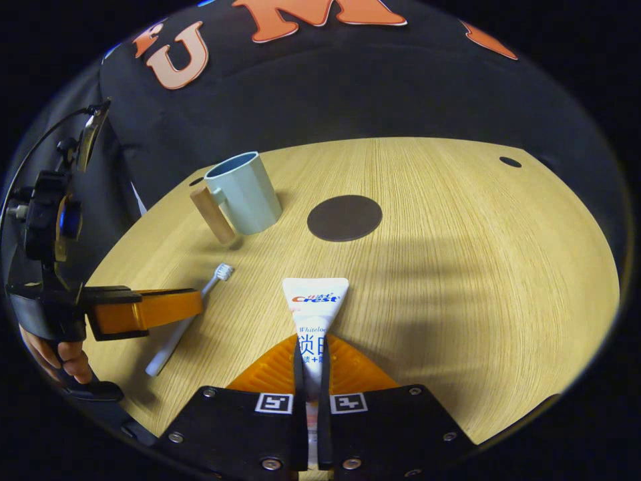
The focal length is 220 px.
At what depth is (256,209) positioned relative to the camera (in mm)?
260

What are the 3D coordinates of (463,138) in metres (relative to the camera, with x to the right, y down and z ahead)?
(0.380, -0.305, 0.409)

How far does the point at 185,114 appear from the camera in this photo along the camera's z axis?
502 millimetres

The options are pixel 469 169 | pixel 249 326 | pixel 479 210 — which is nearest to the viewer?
pixel 249 326

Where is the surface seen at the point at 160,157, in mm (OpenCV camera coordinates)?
(-658, -400, 645)

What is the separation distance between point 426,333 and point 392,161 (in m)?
0.35

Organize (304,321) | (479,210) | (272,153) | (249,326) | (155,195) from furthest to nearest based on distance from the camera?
1. (155,195)
2. (272,153)
3. (479,210)
4. (249,326)
5. (304,321)

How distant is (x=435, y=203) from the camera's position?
0.25 meters

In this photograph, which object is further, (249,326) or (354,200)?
(354,200)

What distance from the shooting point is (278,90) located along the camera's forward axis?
422 mm

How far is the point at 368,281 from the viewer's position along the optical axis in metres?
0.19

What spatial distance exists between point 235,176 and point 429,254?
22.9 centimetres

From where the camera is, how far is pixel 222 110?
493mm

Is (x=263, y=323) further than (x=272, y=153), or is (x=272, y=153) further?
(x=272, y=153)

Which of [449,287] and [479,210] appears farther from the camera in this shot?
[479,210]

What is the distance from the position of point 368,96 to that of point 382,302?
0.51m

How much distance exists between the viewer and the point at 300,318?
14.6 cm

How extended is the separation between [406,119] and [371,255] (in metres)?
0.45

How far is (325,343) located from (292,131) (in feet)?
2.01

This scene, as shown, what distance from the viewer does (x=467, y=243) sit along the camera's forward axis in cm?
19.2

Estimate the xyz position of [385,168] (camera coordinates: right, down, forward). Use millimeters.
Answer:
(117, -147, 352)

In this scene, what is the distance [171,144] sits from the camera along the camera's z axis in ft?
1.97

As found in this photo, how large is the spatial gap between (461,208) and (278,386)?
286 mm
